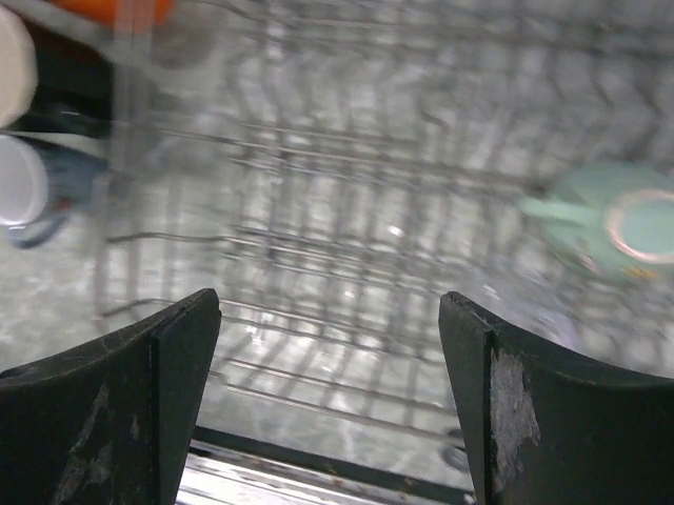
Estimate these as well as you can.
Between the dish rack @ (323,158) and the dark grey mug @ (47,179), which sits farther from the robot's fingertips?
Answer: The dark grey mug
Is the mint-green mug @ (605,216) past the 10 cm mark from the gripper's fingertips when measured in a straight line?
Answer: Yes
